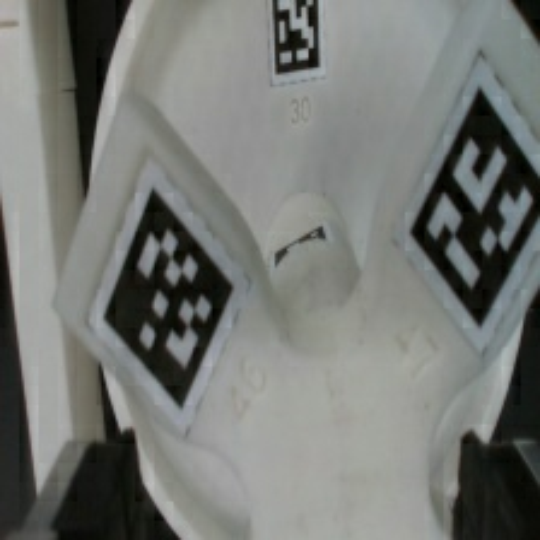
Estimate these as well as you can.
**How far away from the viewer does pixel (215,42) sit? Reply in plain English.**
Pixel (215,42) has a depth from the camera of 17.3 centimetres.

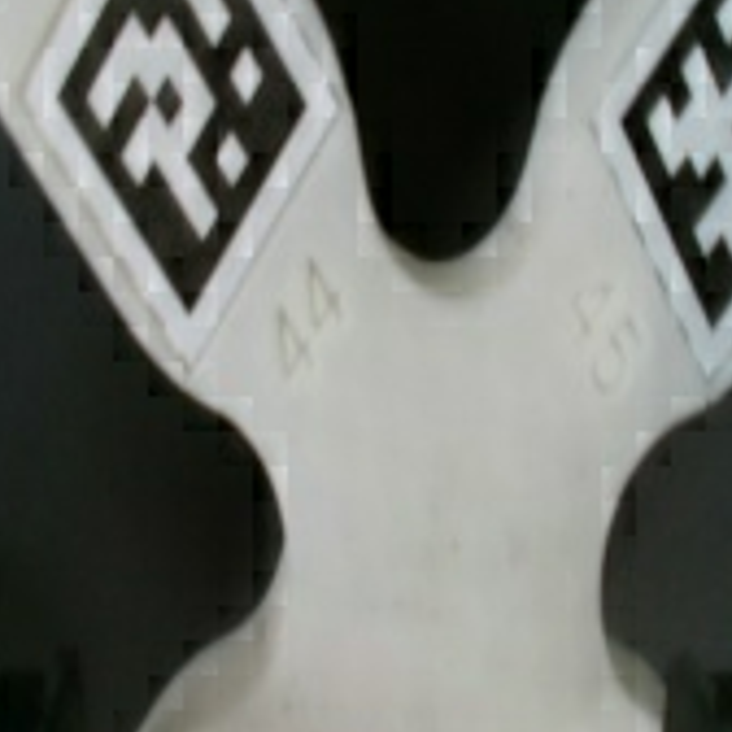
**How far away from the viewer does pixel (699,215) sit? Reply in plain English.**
Pixel (699,215) has a depth from the camera of 8.3 centimetres.

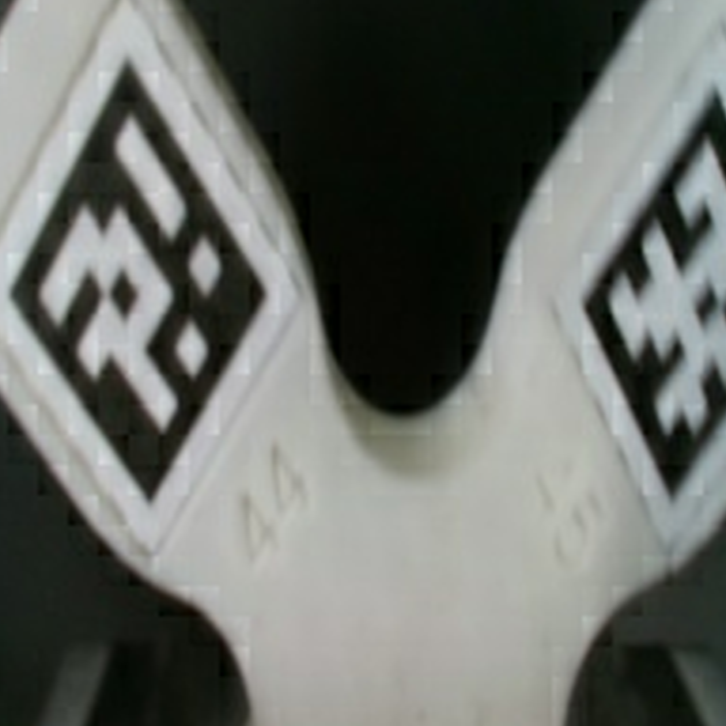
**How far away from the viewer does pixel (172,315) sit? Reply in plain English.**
Pixel (172,315) has a depth from the camera of 6.5 centimetres.

